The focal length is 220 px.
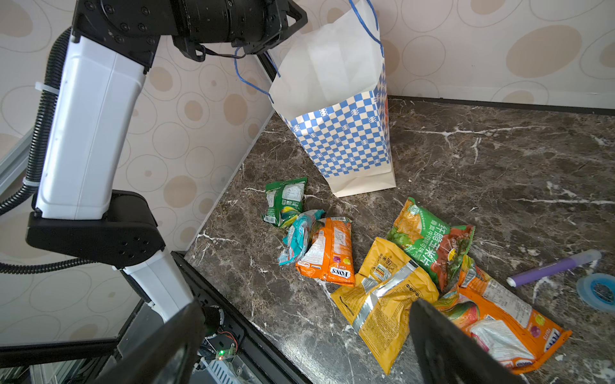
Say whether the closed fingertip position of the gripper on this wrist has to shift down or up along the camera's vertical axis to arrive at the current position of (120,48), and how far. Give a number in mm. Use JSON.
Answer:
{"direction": "up", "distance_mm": 176}

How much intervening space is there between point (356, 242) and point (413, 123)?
0.350 meters

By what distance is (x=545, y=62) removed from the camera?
450 mm

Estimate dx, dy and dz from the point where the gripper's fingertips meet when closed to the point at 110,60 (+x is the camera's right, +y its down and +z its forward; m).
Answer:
(-0.186, -0.166, 0.109)

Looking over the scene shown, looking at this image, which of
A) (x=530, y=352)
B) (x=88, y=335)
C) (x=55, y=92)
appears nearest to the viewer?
(x=55, y=92)

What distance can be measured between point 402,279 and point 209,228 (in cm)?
60.4

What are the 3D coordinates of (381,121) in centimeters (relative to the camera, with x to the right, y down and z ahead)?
(12.8, -11.1, 36.9)

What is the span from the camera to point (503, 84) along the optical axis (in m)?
0.520

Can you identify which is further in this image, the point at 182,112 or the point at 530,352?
the point at 182,112

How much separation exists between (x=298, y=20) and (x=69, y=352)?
926mm

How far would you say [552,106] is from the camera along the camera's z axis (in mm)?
489

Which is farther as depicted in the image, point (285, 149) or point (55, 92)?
point (285, 149)

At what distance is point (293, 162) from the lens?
0.709m

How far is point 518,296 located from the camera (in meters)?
0.369

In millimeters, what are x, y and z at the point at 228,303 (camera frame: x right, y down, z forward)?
(-210, 285, 579)

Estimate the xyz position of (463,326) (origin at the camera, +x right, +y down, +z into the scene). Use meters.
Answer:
(0.252, 0.203, 0.344)

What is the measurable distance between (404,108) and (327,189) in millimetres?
318

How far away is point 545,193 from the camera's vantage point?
415 mm

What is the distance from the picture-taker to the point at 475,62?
513 millimetres

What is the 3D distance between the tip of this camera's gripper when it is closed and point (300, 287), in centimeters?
45.9

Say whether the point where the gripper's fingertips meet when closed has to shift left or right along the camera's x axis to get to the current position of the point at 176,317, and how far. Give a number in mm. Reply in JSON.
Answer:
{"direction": "left", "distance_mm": 50}

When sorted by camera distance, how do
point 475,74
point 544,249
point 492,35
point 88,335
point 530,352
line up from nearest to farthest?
point 530,352
point 544,249
point 492,35
point 475,74
point 88,335

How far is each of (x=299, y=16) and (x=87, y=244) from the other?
0.419 metres

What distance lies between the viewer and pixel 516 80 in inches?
19.65

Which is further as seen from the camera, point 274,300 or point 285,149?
point 285,149

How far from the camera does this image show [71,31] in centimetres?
18.6

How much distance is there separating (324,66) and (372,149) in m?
0.225
